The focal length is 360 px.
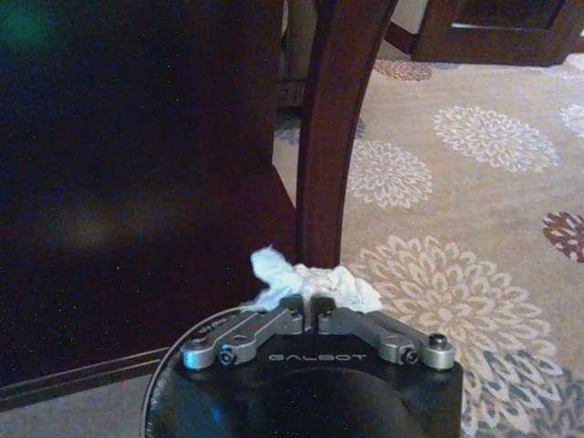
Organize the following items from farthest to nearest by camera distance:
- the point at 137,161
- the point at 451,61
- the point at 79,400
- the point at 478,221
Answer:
the point at 451,61 > the point at 478,221 > the point at 137,161 > the point at 79,400

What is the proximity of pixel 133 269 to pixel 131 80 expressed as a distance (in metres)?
0.346

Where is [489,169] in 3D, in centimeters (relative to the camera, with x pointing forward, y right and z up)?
(113.8, 64.8, 16.8)

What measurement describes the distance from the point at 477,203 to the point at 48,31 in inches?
41.32

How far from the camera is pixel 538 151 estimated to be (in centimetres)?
124.8

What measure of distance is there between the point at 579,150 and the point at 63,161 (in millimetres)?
1613

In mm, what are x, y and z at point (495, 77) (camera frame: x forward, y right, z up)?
(1702, 1003, 695)

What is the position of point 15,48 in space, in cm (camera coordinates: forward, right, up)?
(54.6, -41.9, 26.6)

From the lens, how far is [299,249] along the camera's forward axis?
1.865 ft

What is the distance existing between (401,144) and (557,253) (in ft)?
1.784

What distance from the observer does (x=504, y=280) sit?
2.684 feet

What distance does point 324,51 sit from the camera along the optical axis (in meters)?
0.371

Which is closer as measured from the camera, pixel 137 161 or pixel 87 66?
pixel 87 66

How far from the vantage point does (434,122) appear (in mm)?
1318

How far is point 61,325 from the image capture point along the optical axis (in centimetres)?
58.5

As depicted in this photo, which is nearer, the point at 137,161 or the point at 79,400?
the point at 79,400

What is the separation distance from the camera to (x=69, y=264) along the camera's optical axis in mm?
662

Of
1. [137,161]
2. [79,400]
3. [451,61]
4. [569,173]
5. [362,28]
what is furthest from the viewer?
[451,61]

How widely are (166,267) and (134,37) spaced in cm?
41.0

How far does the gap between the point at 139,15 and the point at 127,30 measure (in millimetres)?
32

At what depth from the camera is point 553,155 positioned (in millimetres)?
1238

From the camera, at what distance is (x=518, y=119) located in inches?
55.16
